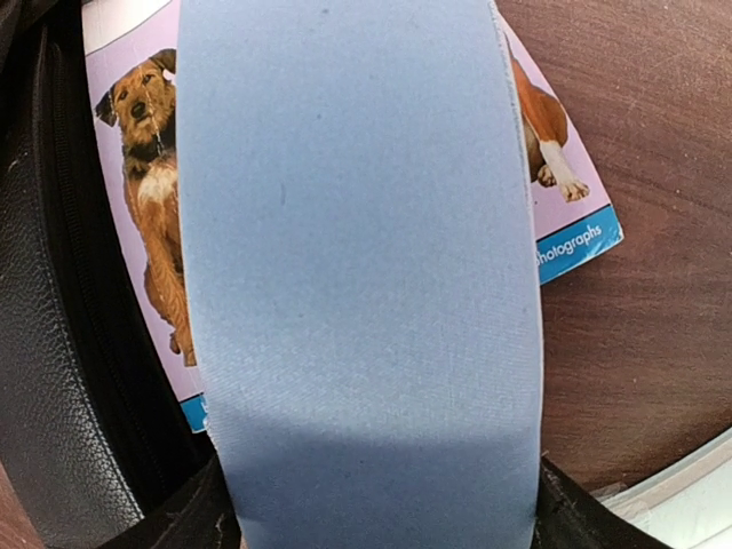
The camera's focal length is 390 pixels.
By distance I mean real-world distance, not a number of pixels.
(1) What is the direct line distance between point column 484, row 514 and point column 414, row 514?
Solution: 1.5 centimeters
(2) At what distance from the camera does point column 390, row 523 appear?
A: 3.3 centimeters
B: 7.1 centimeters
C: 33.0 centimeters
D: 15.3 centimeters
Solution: B
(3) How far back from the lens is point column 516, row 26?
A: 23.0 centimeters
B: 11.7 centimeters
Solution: B
